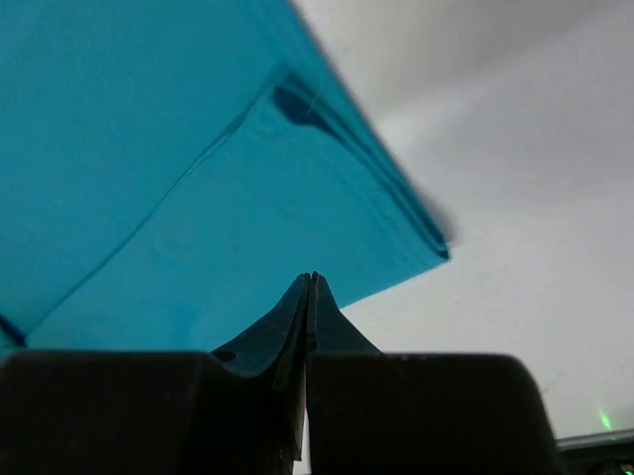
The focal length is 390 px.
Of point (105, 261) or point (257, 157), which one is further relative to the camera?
point (105, 261)

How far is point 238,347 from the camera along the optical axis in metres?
0.079

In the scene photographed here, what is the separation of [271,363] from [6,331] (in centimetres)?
41.5

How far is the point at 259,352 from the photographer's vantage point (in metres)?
0.076

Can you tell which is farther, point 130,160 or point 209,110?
point 130,160

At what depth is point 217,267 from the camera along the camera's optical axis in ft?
0.872

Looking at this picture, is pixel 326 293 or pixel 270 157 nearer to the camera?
pixel 326 293

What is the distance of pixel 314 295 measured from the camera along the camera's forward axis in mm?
117

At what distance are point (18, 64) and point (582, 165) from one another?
29.3 centimetres

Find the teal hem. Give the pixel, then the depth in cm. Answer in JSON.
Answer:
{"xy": [198, 198], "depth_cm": 23.6}

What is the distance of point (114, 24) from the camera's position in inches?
7.24

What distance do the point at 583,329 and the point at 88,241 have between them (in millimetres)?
338

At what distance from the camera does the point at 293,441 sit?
0.067 m

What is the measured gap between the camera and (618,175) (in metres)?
0.187

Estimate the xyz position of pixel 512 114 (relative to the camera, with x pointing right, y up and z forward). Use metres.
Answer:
(0.087, 0.056, 0.179)

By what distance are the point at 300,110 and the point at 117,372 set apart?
17.8 cm

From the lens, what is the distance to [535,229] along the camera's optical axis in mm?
211

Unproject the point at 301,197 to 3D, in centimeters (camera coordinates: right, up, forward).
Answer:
(-1.3, 2.2, 22.3)
